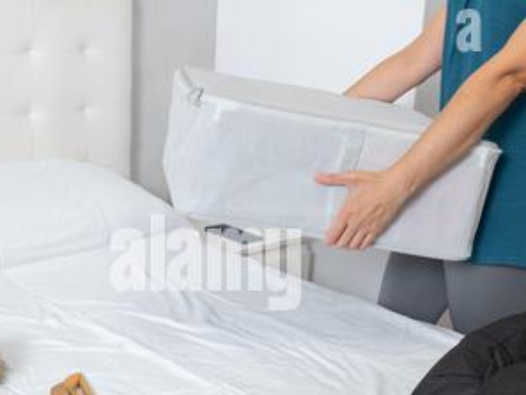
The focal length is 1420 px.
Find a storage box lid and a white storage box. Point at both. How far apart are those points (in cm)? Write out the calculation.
Storage box lid: at (307, 103), depth: about 236.6 cm
White storage box: at (296, 144), depth: about 232.4 cm
Offset in the image plane: about 7.5 cm
Depth offset = 236.6 - 232.4 = 4.2 cm
Straight-line distance = sqrt(offset in the image plane^2 + depth offset^2) = sqrt(7.5^2 + 4.2^2) = 8.6 cm
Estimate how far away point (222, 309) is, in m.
2.69
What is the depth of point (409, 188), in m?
2.30
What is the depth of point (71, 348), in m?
2.44
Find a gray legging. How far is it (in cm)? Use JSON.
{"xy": [457, 291], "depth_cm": 242.4}
